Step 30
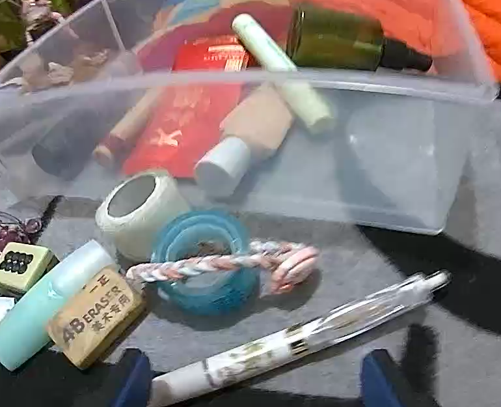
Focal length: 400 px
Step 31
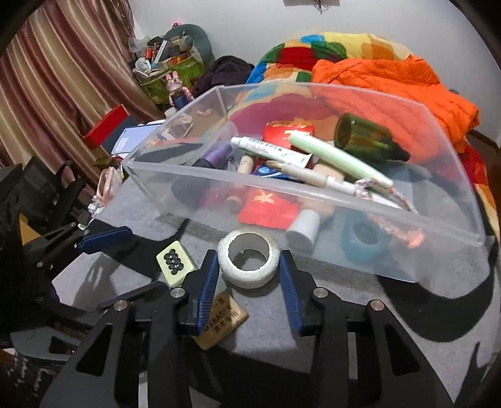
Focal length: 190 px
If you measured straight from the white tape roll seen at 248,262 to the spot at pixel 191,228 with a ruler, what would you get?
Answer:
0.066 metres.
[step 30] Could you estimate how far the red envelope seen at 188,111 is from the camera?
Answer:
0.146 metres.
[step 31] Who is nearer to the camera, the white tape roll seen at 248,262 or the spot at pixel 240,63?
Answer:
The white tape roll seen at 248,262.
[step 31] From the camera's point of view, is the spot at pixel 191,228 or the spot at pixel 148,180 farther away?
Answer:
The spot at pixel 191,228.
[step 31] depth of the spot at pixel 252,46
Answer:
1.210 metres.
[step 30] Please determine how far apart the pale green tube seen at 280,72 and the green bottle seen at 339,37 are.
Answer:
0.117 metres.
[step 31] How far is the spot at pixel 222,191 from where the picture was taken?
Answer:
0.106 metres.
